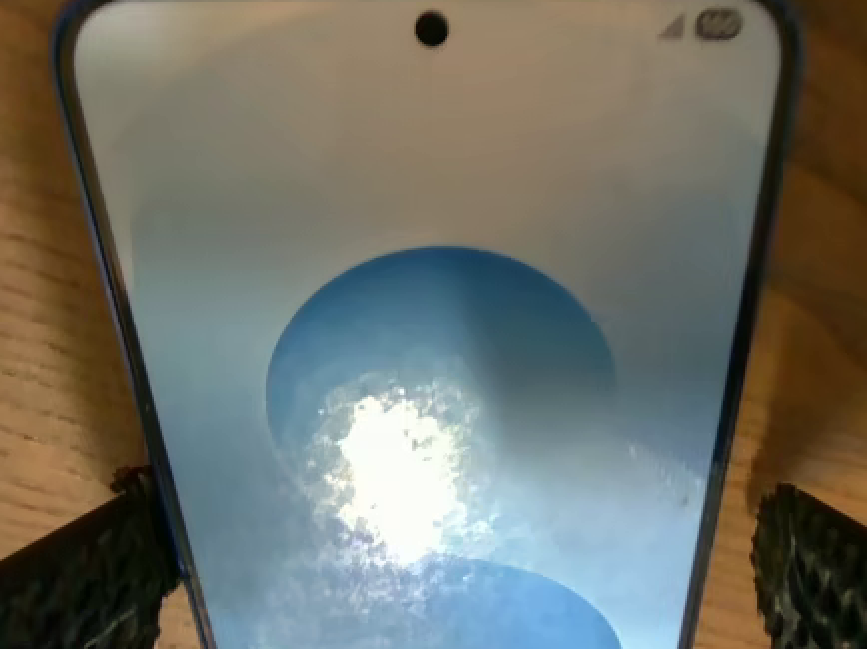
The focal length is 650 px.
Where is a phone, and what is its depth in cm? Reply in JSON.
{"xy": [430, 168], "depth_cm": 7.2}
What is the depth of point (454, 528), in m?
0.090
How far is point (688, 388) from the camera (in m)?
0.085
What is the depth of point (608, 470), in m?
0.088
